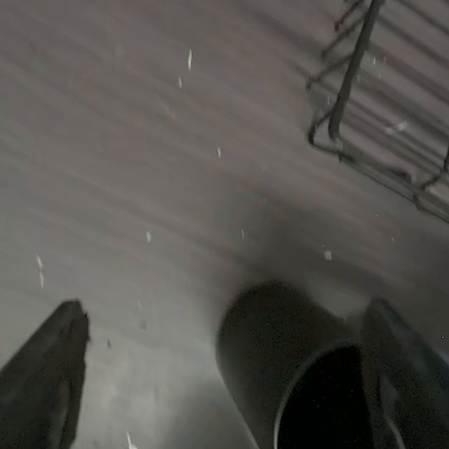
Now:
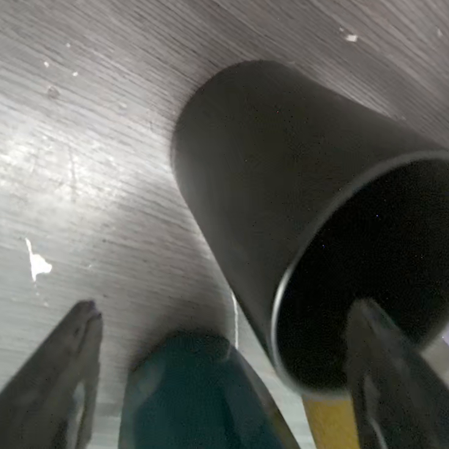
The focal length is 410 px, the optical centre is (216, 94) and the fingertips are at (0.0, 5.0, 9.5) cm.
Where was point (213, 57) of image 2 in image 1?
[236, 286]
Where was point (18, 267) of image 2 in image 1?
out of view
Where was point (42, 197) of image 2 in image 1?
[137, 400]
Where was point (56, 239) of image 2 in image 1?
[146, 433]
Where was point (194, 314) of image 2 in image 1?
out of view
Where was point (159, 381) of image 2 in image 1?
out of view
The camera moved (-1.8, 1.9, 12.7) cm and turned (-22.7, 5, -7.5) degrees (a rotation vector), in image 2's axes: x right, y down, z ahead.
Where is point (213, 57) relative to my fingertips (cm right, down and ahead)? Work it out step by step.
Same point in image 1: (236, 286)
Lens distortion: small, but non-square pixels can throw off triangulation
Depth ≈ 17.3 cm
Right of the camera = (x − centre x) × depth / focal length = (213 − 216) × 17.3 / 410 = -0.1 cm
Down from the camera = (y − centre y) × depth / focal length = (57 − 94) × 17.3 / 410 = -1.6 cm
Offset = (right, down, depth) − fingertips = (-0.1, -1.6, 17.3) − (0.0, 5.0, 9.5) = (-0.1, -6.6, 7.8) cm
Between the fingers? no
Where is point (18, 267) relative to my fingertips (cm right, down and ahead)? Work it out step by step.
Same point in image 1: out of view, so can't triangulate
Depth ≈ 16.9 cm
Right of the camera ≈ -8.2 cm
Down from the camera ≈ 6.7 cm
Offset = (right, down, depth) − fingertips = (-8.2, 6.7, 16.9) − (0.0, 5.0, 9.5) = (-8.2, 1.7, 7.4) cm
Between the fingers? no
